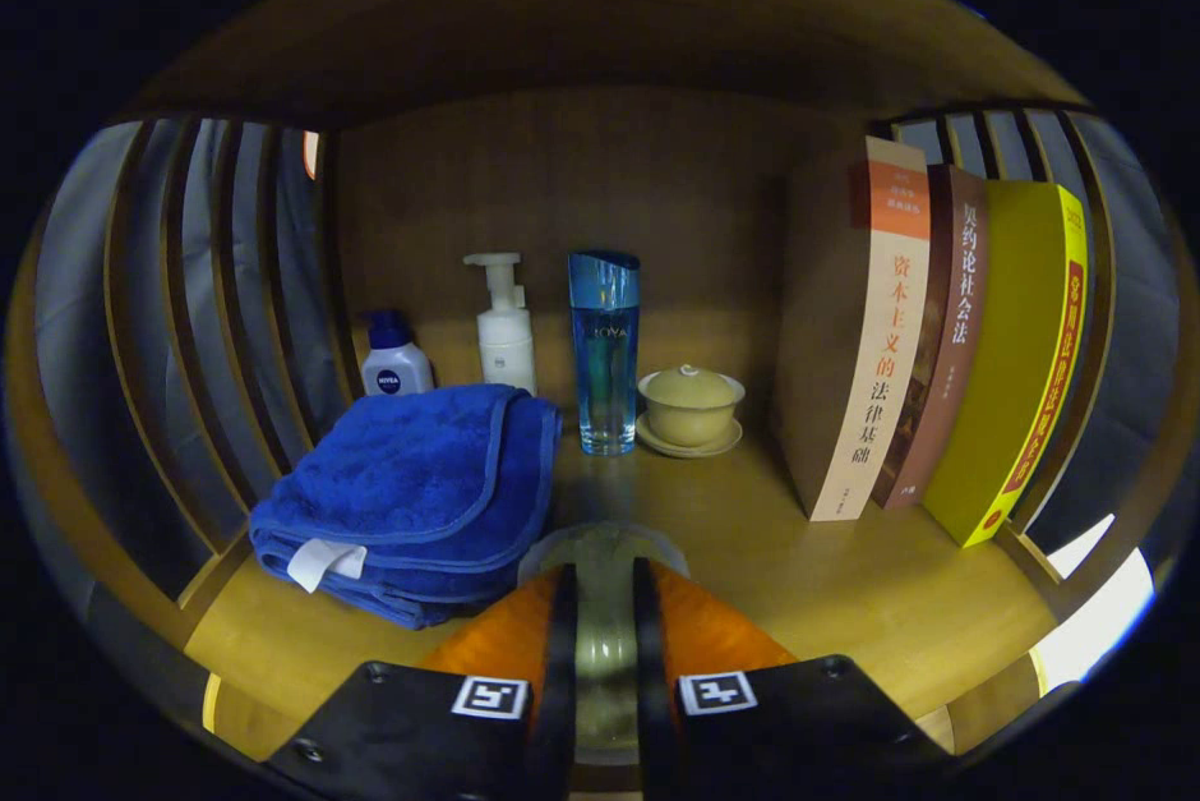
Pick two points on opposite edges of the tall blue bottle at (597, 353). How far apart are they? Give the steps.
Real size ≈ 4.9 cm
Opposite edges: (573, 353), (636, 353)
Apparent size = 636 - 573 = 63 px
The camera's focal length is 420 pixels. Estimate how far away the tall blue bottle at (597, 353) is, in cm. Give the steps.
Distance from the camera = focal length * real size / apparent size = 420 * 4.9 / 63 = 32.7 cm
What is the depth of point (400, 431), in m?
0.234
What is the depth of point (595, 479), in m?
0.324
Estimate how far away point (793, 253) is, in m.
0.314
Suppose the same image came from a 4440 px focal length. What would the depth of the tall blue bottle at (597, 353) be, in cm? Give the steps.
Distance from the camera = focal length * real size / apparent size = 4440 * 4.9 / 63 = 345.3 cm
